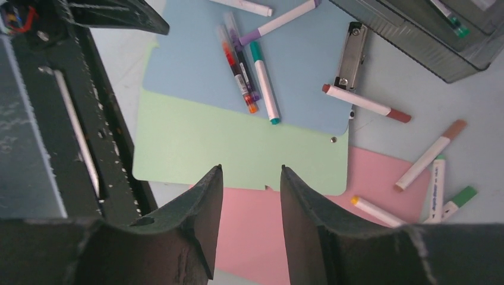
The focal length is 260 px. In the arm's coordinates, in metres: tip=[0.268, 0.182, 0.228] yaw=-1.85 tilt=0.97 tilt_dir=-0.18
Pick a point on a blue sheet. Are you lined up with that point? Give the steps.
Blue sheet: at (188, 74)
Spot straight below the gripper: (273, 164)
Gap right in the picture: about -0.128 m
Gap up in the picture: about 0.136 m
Picture right, in the arm's axes = (cos(yaw), sin(yaw)) = (cos(-1.85), sin(-1.85)) = (-0.276, -0.961)
Picture up, in the arm's axes = (-sin(yaw), cos(yaw)) = (0.961, -0.276)
Move = gap right * picture right + gap up * picture up = -0.128 * (-0.276, -0.961) + 0.136 * (0.961, -0.276) = (0.166, 0.085) m
Target = tip + move = (0.268, 0.182) + (0.166, 0.085) = (0.434, 0.267) m
Distance to move = sqrt(0.166^2 + 0.085^2) = 0.186 m
Lined up (within 0.02 m)? 0.186 >= 0.02, so no
